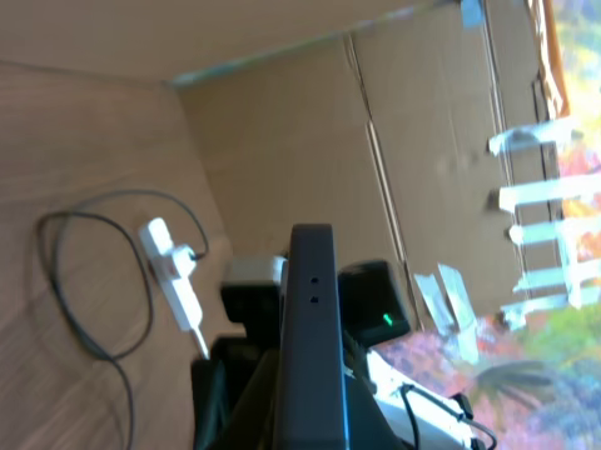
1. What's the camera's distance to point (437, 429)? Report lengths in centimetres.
44.4 centimetres
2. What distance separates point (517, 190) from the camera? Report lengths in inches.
39.3 inches
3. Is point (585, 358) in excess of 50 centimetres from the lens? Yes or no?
Yes
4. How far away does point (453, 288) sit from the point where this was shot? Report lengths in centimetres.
109.2 centimetres
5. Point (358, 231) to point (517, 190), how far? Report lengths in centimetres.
41.1 centimetres
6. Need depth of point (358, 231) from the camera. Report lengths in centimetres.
106.9 centimetres
